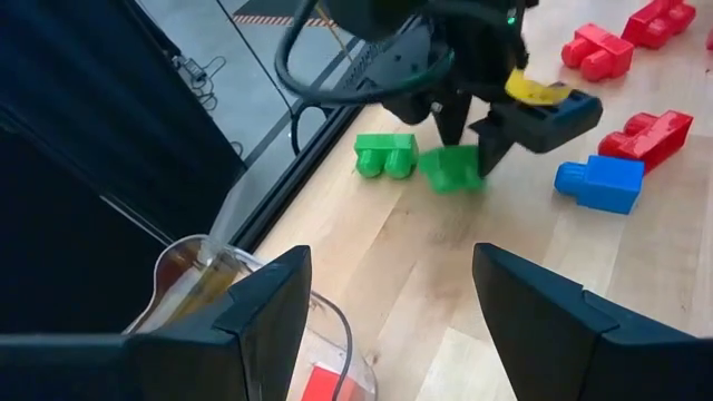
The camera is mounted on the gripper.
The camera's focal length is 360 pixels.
Q1. Reading across the image the way English is read, which one comes earlier, the blue block seen at column 603, row 182 or the green block seen at column 387, row 150?
A1. the green block

Q2. With pixel rows counted downward from the top edge, which has the larger row number, the blue block seen at column 603, row 182 or the long red block seen at column 662, row 20?
A2. the blue block

Q3. To push the green block seen at column 387, row 150 toward the long red block seen at column 662, row 20, should I put my hand on the right or left side of the green block seen at column 387, row 150, as seen from the camera?
A3. left

